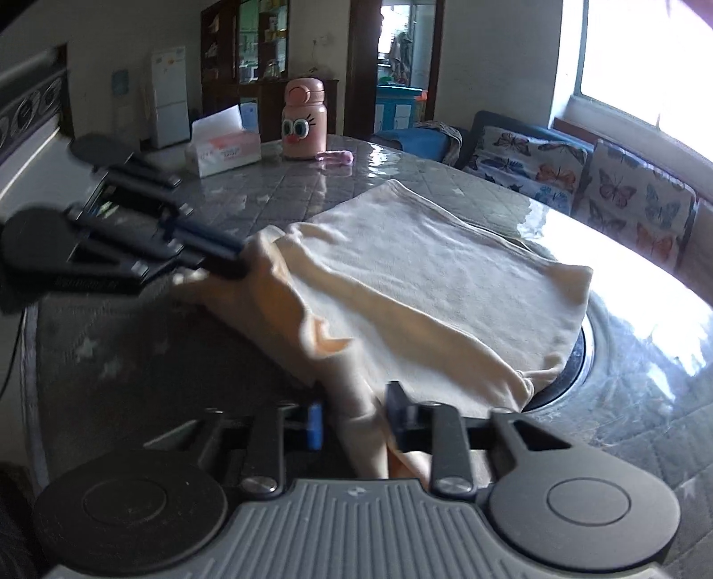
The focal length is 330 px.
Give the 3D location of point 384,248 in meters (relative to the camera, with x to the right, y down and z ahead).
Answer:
(0.027, -0.059, 0.322)

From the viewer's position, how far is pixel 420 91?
122.04 inches

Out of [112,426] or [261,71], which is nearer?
[112,426]

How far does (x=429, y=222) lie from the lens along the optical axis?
37.2cm

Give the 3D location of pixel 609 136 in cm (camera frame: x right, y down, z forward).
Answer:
(177.1, -120.3, 157.3)

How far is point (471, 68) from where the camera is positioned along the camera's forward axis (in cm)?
157.9

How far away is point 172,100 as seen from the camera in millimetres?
3193

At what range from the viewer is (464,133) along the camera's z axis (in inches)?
65.10

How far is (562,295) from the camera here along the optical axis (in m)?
0.280

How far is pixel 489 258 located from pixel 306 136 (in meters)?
0.392

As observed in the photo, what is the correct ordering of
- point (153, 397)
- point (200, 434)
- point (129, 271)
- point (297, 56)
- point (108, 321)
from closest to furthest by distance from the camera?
point (200, 434)
point (129, 271)
point (153, 397)
point (108, 321)
point (297, 56)

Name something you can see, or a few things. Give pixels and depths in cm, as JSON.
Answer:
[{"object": "pink cartoon bottle", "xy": [304, 119], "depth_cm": 50.3}, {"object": "pink clip", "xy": [335, 157], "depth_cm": 52.9}, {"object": "tissue box", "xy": [223, 149], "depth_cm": 48.0}]

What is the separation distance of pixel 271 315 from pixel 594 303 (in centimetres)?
31.0

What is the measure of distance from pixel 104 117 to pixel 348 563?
5075 mm

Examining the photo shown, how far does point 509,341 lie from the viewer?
0.231 meters

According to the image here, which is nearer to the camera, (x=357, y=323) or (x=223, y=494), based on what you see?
(x=223, y=494)

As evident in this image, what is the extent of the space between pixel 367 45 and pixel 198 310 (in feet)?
9.359

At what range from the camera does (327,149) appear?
620mm
